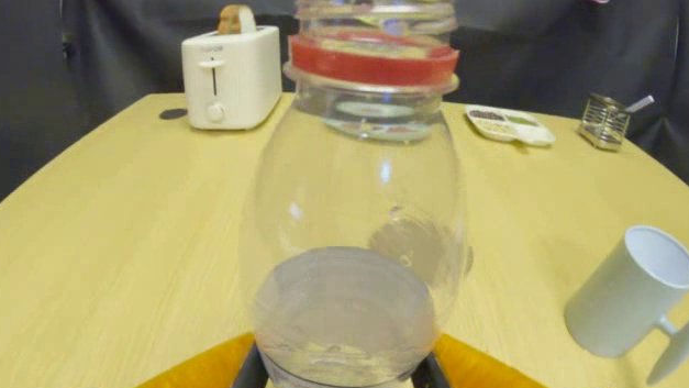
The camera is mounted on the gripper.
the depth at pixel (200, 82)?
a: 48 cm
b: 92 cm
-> a
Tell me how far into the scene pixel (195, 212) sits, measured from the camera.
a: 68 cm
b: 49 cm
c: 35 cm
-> c
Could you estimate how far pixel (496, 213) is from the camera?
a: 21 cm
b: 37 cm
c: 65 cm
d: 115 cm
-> b
